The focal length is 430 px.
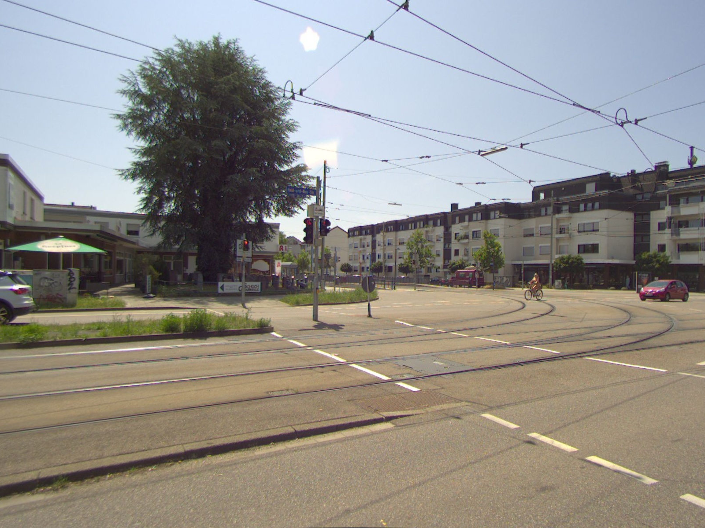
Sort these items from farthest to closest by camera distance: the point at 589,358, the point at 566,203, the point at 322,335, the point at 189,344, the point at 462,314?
the point at 566,203 > the point at 462,314 > the point at 322,335 > the point at 189,344 > the point at 589,358

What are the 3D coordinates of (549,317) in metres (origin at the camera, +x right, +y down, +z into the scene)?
(7.08, 1.86, 15.45)

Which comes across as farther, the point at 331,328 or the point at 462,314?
the point at 462,314

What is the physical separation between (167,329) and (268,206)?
23335mm

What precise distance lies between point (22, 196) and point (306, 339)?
2684 cm

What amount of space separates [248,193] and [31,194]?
14.7m

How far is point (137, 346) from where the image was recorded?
28.6 feet

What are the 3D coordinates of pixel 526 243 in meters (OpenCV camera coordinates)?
(26.88, -3.11, 66.55)

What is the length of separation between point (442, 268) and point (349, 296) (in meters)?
54.2

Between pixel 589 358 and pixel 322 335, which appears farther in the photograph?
pixel 322 335

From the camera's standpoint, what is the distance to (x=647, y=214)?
57.1m

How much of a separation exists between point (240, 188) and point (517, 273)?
161 feet

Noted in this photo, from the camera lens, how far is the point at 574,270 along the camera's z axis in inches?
2374

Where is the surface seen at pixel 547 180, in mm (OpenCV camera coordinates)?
(30302, -12449, 66986)

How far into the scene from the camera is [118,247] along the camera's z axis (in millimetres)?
39394

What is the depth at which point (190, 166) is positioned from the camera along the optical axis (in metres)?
32.8

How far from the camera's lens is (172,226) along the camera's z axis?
31.1 meters

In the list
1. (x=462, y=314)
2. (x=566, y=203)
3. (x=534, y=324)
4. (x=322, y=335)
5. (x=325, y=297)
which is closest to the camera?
(x=322, y=335)

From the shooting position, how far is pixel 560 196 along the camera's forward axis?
202 ft

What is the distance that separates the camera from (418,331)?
11.5m

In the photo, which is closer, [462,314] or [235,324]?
[235,324]

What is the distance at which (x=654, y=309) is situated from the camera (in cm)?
1971

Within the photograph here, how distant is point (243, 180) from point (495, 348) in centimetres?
2416
